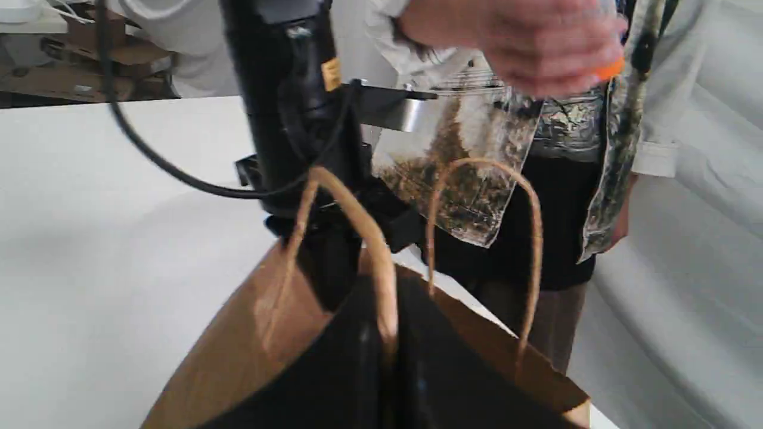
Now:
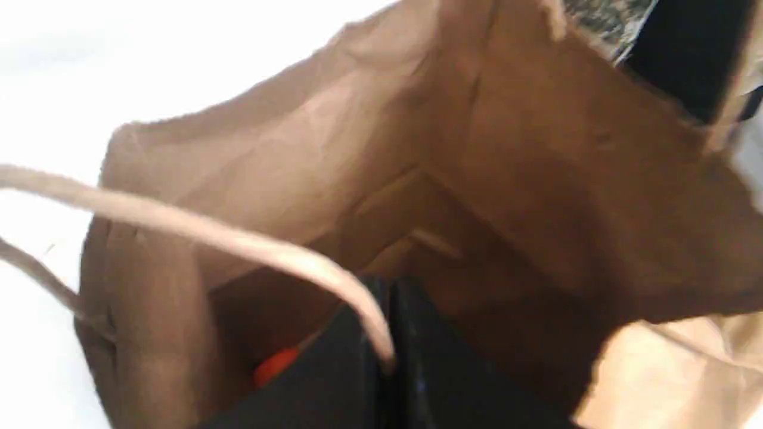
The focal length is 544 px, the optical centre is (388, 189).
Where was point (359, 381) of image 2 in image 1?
on the gripper
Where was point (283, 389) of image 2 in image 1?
on the gripper
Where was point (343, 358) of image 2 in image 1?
on the gripper
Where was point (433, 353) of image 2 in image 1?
on the gripper
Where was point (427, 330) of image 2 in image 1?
on the gripper
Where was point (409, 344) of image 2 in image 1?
on the gripper
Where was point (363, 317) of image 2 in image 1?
on the gripper
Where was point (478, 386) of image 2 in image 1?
on the gripper
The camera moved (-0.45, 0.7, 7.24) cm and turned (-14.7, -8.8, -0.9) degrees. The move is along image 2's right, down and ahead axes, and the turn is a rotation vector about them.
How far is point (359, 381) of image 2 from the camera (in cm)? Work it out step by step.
Same point in image 1: it moves with the camera, so can't triangulate
Depth by eye ≈ 7.4 cm
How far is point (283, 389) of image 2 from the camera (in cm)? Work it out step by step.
Same point in image 1: it moves with the camera, so can't triangulate
Depth by eye ≈ 7.1 cm
